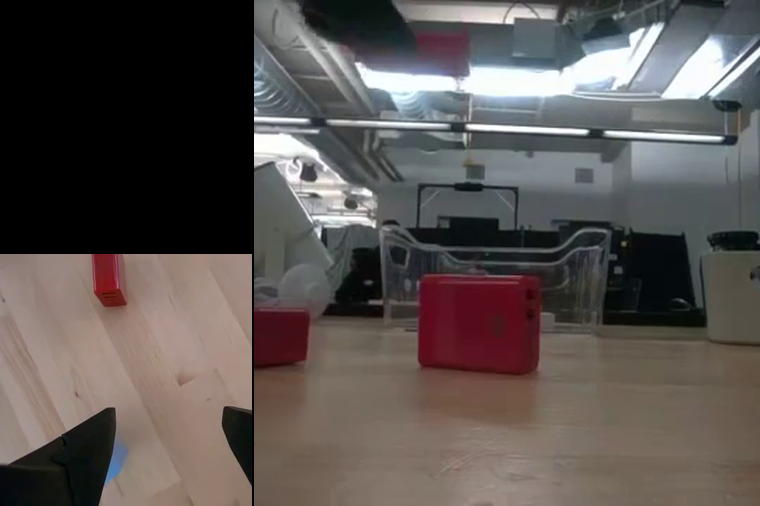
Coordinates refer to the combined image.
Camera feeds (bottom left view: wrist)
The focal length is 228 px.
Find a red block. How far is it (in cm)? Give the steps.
Position in the image: (108, 278)
Edge pixels: (93, 281), (119, 278)
Size in pixels = √((119 - 93)² + (281 - 278)²) = 26 px
Real size ≈ 2.7 cm
Depth = focal length · real size / size in pixels = 228 · 2.7 / 26 = 23.7 cm
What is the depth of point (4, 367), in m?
0.272
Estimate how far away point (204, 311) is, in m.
0.265
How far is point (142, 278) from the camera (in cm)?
27.0
